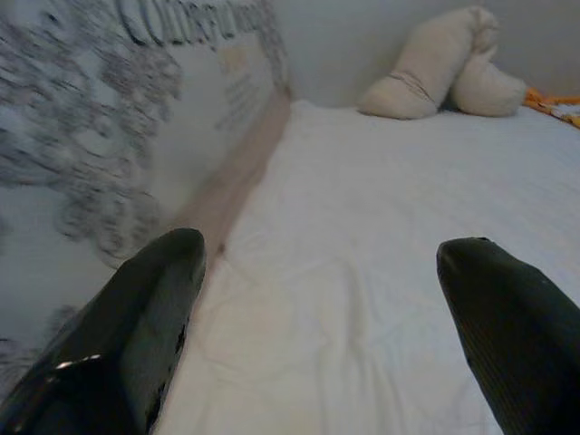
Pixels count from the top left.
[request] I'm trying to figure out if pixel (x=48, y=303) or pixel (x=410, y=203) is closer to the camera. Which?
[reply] Pixel (x=48, y=303)
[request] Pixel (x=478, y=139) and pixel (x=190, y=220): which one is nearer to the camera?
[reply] Pixel (x=190, y=220)
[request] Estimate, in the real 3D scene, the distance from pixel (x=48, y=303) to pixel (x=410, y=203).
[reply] 53.2 centimetres
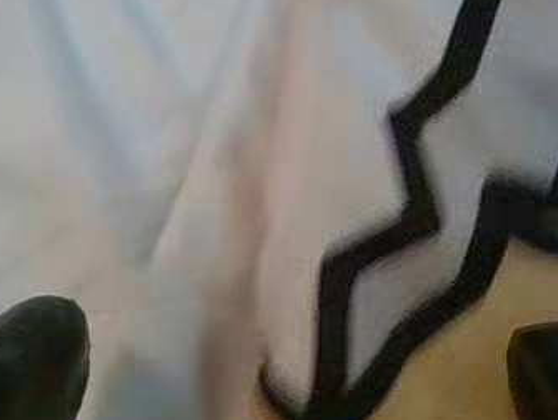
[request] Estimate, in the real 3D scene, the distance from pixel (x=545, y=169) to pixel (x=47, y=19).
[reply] 11.0 centimetres
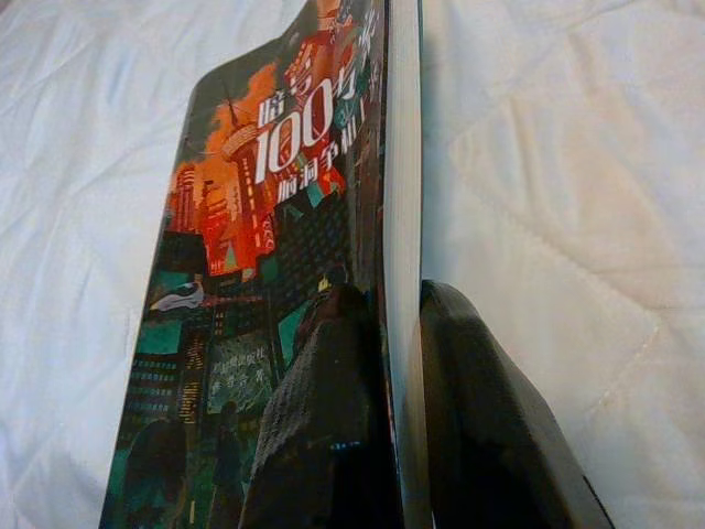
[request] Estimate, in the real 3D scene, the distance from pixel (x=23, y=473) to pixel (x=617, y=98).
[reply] 26.1 centimetres
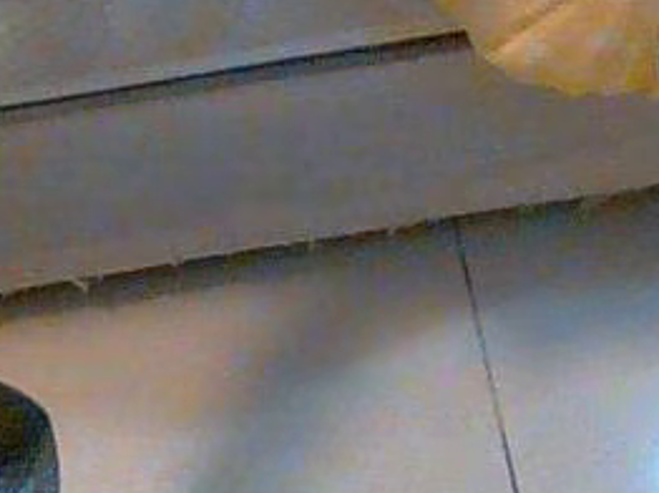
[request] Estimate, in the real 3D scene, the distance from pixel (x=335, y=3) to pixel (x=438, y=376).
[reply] 31.2 centimetres
